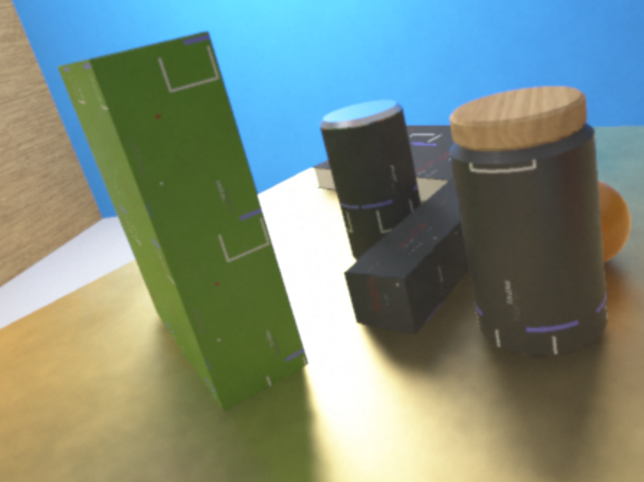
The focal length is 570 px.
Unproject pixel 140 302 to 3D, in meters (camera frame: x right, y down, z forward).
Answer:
(-0.158, 0.054, 0.509)

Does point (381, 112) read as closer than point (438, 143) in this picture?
Yes

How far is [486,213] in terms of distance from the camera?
0.28m

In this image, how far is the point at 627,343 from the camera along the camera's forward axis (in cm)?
30.1

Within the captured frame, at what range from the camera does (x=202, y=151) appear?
0.967ft

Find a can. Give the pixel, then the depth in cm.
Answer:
(370, 170), 41.8 cm

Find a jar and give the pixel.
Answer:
[532,219]

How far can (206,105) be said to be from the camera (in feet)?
0.95

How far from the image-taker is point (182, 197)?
296 mm

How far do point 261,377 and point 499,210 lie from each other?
0.17 m

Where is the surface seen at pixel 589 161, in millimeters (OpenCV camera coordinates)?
(130, -38, 267)

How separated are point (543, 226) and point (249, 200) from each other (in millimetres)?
154

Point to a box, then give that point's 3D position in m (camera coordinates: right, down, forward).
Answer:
(190,209), at (-0.068, -0.017, 0.299)

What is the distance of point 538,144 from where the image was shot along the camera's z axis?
10.17 inches

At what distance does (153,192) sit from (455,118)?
156mm

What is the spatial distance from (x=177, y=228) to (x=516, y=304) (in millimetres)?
181

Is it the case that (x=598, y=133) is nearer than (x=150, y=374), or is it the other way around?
(x=150, y=374)

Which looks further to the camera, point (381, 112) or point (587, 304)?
point (381, 112)

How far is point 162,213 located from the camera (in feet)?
0.96

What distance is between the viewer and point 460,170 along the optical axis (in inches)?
11.24
